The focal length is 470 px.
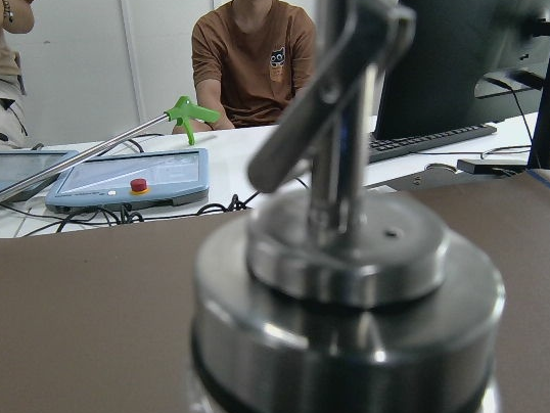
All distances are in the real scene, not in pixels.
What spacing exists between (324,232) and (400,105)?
0.606 metres

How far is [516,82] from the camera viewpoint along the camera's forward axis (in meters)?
0.819

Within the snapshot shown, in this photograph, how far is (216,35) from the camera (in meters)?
1.669

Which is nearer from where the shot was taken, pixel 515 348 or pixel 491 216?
pixel 515 348

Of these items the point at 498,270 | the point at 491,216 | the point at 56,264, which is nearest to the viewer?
the point at 498,270

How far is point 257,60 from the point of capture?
1696 mm

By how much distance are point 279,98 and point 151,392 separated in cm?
146.0

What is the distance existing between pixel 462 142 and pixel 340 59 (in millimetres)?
1088

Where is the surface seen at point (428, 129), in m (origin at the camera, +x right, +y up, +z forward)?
(0.252, 0.126, 0.780)

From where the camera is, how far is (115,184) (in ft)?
2.975

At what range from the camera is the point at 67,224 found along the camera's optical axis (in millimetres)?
803

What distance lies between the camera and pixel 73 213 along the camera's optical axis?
2.748 feet

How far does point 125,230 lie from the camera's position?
589 mm

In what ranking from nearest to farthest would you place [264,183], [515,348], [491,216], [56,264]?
[264,183], [515,348], [56,264], [491,216]

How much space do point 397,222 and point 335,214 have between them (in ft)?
0.095

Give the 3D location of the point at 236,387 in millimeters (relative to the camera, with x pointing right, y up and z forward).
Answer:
(-14, -65, 168)

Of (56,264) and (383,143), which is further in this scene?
(383,143)

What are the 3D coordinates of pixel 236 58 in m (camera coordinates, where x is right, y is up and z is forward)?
(-0.135, 0.521, 1.683)

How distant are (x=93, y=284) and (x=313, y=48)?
1.407m

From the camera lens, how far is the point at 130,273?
1.651 ft

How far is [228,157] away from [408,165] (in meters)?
0.403

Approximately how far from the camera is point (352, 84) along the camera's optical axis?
0.514 ft

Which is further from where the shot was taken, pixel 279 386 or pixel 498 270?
pixel 498 270
